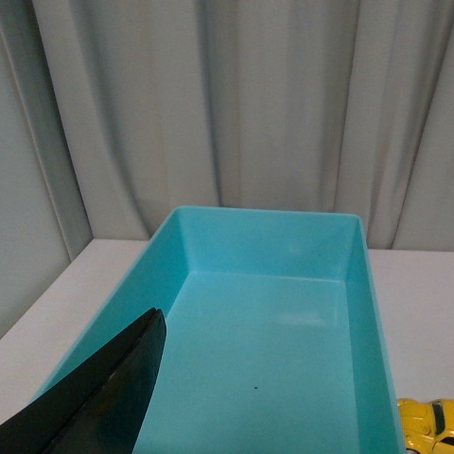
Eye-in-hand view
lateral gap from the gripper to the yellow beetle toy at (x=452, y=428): Right 131 mm
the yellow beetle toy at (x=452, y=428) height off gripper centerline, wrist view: Down 214 mm
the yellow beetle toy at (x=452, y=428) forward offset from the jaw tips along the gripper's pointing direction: 102 mm
